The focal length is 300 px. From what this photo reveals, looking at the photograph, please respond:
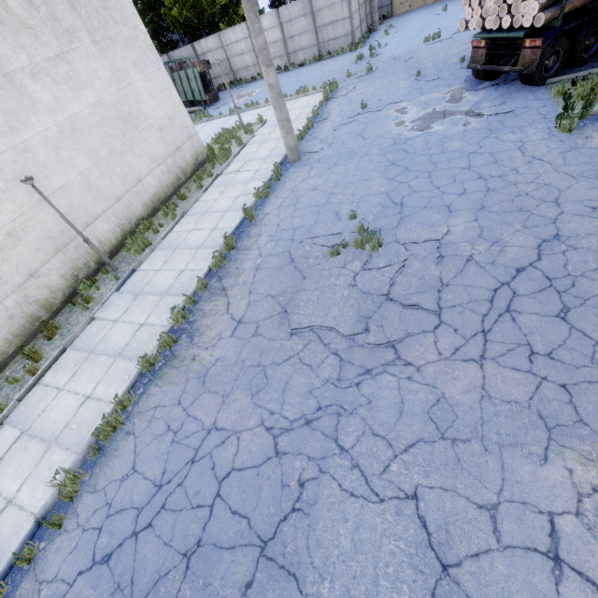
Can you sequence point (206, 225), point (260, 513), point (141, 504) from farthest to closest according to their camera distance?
point (206, 225) → point (141, 504) → point (260, 513)

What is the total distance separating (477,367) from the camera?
15.1 ft

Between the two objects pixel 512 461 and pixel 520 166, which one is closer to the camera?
pixel 512 461

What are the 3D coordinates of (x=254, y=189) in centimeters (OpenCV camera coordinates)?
(-153, -379, 1031)

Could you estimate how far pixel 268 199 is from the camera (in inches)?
409

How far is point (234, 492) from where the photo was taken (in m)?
4.43

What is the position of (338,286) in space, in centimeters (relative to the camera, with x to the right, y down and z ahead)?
(88, -28, 662)

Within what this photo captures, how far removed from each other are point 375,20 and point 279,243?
27857 mm

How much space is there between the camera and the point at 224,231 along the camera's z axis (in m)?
9.80

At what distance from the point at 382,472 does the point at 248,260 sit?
6031 mm

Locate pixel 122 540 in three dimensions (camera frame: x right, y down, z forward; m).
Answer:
(-2.61, 3.58, 4.44)

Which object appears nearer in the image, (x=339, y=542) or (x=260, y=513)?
(x=339, y=542)

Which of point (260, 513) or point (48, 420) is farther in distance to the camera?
point (48, 420)

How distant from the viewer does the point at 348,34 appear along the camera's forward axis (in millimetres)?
22812

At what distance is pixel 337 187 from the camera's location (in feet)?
31.4

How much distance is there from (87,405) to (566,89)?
15.6 m

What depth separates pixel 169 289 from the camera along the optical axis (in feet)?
27.8

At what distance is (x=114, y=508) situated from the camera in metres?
4.79

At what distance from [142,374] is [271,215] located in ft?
19.3

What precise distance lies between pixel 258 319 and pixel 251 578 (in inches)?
167

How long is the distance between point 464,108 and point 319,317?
33.2 ft

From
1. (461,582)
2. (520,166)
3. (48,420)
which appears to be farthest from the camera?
(520,166)

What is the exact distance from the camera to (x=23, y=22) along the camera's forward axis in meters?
8.32
